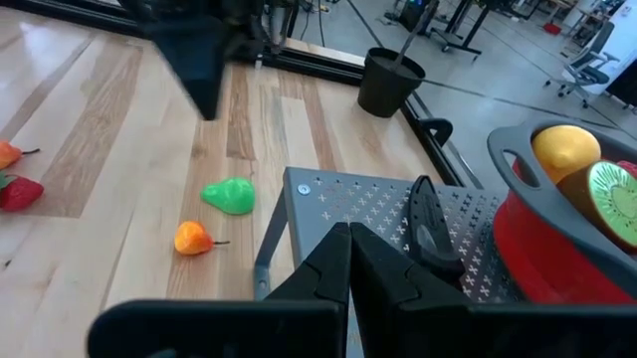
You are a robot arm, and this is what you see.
width across the green fruit at (x=229, y=194) (meters):
0.039
the green fruit at (x=229, y=194) max extent (meters):
0.059
